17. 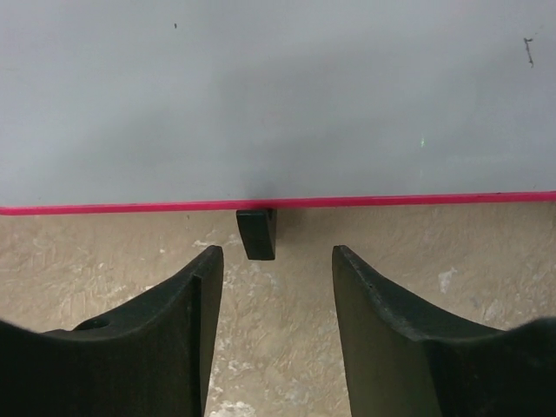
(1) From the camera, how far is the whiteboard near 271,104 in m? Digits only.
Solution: 0.127
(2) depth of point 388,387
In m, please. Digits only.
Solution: 0.071
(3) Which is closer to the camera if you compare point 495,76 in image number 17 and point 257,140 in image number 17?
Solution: point 495,76 in image number 17
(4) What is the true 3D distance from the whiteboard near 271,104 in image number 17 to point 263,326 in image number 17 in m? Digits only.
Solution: 0.120
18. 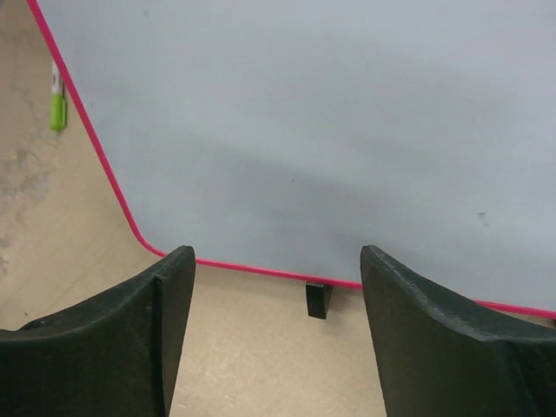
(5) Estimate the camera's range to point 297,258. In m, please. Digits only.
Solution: 0.254
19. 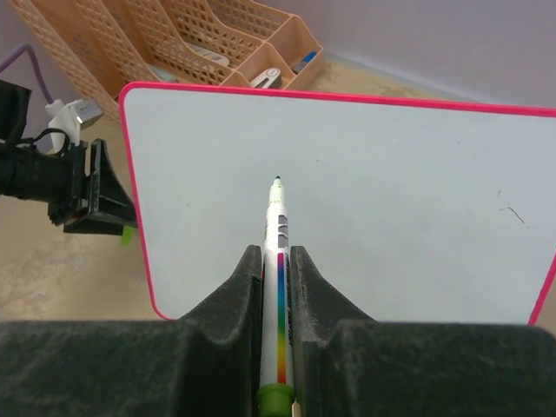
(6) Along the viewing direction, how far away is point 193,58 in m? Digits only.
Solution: 0.671
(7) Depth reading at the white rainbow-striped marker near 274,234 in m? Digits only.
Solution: 0.146
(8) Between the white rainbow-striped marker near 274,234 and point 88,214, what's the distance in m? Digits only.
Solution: 0.364
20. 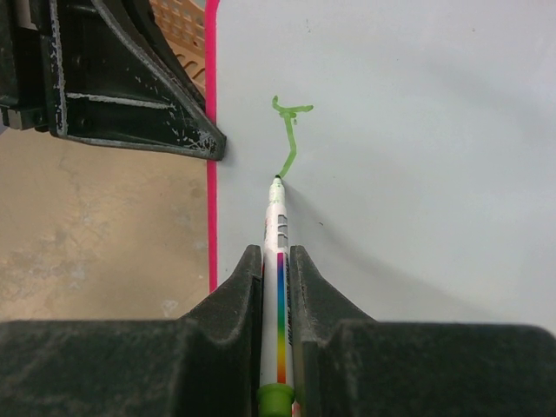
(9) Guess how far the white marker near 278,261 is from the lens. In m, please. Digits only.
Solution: 0.122
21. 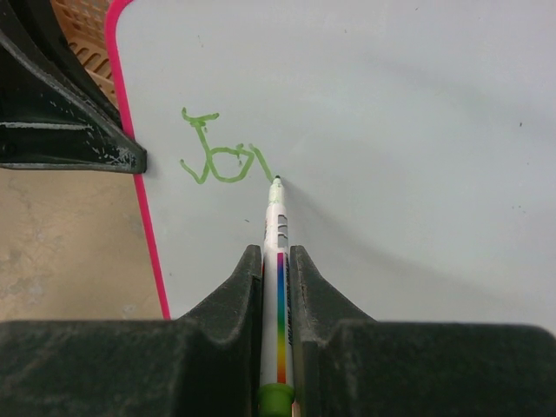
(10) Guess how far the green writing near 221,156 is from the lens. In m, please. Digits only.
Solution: 0.212
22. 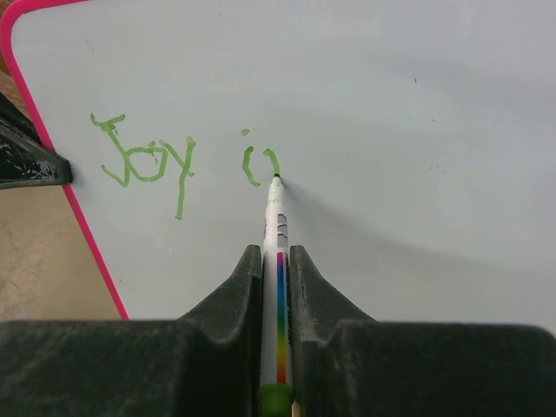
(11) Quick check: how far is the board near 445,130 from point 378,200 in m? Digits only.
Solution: 0.048
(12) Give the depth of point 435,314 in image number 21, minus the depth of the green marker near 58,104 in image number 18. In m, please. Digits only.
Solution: -0.172
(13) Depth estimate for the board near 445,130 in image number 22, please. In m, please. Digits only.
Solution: 0.180
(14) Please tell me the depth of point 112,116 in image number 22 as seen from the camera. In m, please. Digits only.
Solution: 0.204
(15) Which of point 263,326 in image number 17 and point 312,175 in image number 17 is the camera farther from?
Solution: point 263,326 in image number 17
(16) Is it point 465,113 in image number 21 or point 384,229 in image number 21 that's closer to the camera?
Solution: point 465,113 in image number 21
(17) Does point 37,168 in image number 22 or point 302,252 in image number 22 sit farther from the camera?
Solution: point 37,168 in image number 22
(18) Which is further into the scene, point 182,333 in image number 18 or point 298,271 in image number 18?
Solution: point 298,271 in image number 18
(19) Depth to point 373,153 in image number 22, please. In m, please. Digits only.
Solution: 0.191
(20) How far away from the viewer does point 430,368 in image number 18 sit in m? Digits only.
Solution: 0.079
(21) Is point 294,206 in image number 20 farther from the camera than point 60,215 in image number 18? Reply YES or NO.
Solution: NO.
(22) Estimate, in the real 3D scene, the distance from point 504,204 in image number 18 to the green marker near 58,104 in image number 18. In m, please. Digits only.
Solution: 0.430
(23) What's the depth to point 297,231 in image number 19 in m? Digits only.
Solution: 0.378
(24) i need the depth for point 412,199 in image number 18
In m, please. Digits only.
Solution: 0.195
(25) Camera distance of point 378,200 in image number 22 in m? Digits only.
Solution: 0.203
